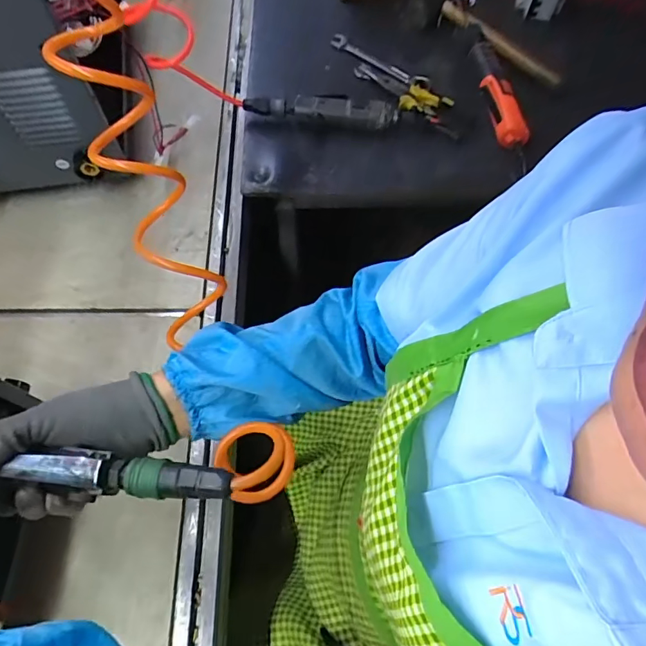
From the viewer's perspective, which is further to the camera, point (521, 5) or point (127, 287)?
point (521, 5)

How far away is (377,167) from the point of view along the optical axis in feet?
2.22

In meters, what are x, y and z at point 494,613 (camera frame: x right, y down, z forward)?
(0.081, 0.137, 0.221)

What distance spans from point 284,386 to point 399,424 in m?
0.11

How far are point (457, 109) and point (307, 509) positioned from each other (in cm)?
61.4

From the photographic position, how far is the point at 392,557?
0.29m

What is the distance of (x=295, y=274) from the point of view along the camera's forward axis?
2.946 ft

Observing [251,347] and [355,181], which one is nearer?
[251,347]

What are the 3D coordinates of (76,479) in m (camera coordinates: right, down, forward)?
(-0.169, 0.107, 0.320)

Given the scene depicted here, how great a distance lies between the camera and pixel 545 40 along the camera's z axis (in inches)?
29.43

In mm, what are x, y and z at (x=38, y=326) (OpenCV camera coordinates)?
(-355, 4, 584)

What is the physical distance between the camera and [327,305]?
0.43m

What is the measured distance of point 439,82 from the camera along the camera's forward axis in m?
0.72

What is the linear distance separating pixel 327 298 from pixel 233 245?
0.854 ft

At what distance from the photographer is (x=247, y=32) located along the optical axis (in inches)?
31.94

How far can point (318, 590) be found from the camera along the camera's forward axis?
1.829 ft

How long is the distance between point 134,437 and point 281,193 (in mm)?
420

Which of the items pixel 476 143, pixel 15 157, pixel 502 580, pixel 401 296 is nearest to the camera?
pixel 502 580

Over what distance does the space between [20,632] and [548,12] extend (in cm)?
101.2

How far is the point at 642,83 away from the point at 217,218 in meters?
0.61

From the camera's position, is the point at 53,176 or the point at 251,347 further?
the point at 53,176

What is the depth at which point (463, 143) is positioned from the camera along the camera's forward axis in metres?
0.69

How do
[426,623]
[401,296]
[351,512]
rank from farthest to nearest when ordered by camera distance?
1. [351,512]
2. [401,296]
3. [426,623]
